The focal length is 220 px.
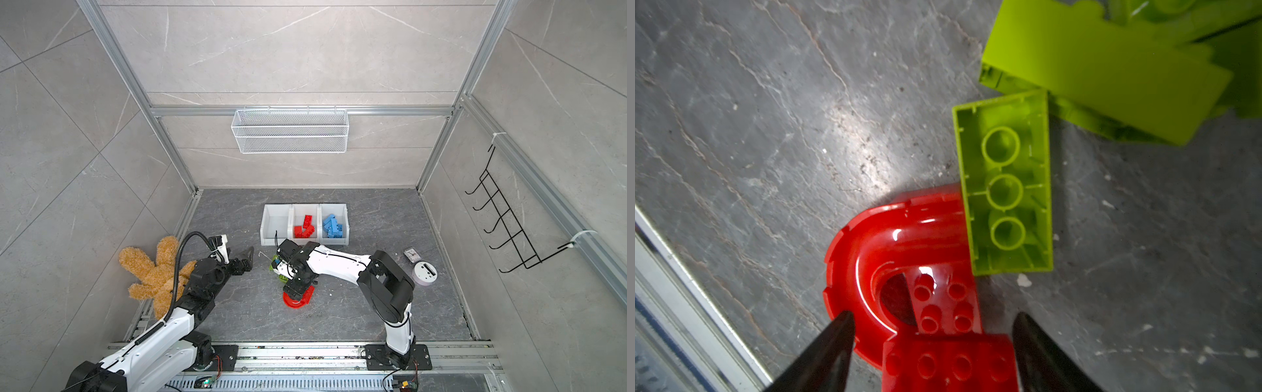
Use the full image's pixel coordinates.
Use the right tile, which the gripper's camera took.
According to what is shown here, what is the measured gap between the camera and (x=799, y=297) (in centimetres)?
14.1

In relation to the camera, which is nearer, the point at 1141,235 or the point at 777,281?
the point at 1141,235

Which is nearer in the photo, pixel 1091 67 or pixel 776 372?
pixel 1091 67

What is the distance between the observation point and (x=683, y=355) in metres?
0.173

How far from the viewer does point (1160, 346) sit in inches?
4.45

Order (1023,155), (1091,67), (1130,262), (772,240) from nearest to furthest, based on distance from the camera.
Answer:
(1091,67) < (1023,155) < (1130,262) < (772,240)

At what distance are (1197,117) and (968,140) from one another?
64 millimetres

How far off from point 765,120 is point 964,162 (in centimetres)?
10.7

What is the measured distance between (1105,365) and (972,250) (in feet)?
0.354

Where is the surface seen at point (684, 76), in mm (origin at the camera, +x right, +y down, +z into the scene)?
(-132, -59, 115)

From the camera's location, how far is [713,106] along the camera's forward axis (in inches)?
4.58

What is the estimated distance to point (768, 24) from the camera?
102mm

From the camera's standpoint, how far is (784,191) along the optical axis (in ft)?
0.404

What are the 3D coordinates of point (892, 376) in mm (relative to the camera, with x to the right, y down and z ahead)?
(-20, 78, 101)

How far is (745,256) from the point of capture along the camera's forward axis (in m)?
0.139

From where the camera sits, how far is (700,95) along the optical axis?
4.57 inches

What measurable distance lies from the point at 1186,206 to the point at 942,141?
4.31 inches
